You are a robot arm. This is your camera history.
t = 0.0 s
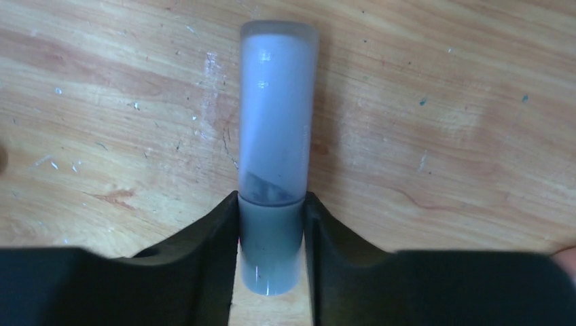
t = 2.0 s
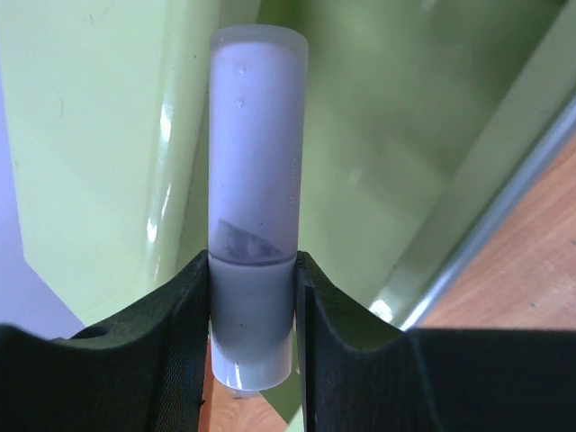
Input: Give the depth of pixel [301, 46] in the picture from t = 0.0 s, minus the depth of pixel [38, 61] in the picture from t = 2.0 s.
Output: -7.2 cm
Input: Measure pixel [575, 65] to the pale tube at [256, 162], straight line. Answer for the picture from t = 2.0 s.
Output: 8.6 cm
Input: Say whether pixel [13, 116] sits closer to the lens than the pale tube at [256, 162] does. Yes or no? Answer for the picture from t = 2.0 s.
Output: no
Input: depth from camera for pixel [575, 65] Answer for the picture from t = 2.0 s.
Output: 9.8 cm
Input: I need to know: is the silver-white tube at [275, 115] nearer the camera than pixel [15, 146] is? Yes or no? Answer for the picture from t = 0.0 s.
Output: yes
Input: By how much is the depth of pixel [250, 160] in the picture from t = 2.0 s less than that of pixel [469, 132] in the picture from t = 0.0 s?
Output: 2.2 cm
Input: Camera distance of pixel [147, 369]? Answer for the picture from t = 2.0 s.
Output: 6.6 cm
